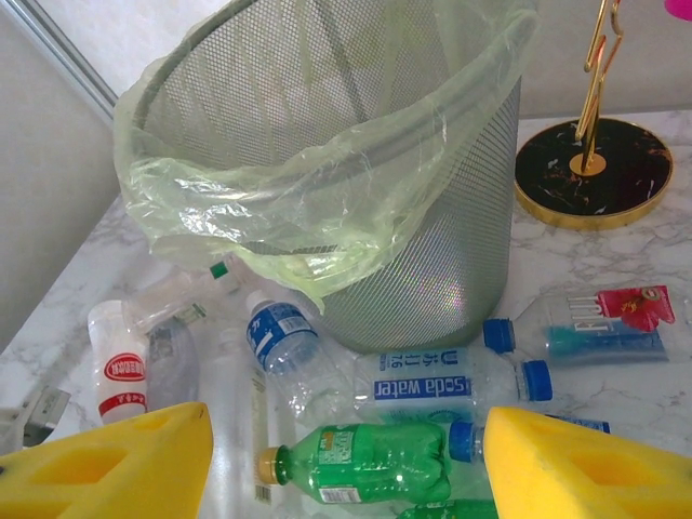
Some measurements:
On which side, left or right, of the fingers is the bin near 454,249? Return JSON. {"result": "right"}
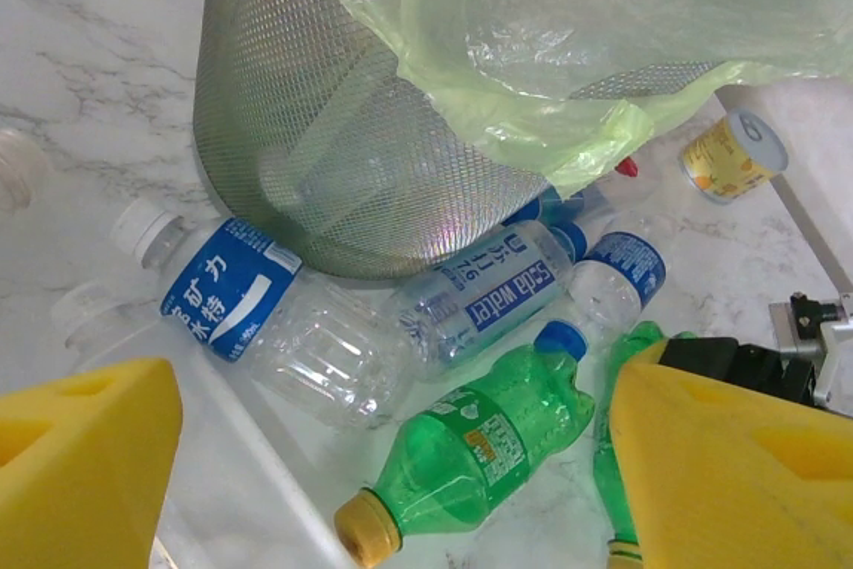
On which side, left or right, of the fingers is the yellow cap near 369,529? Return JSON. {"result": "left"}
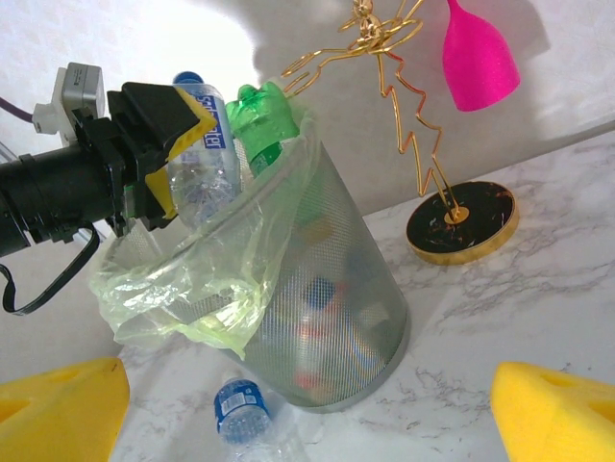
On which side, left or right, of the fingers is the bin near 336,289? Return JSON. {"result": "right"}
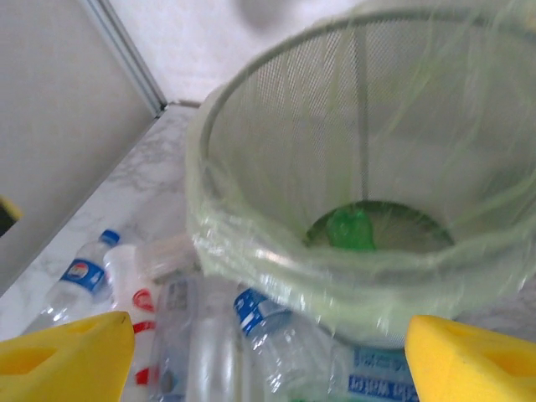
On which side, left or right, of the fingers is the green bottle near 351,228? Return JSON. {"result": "right"}
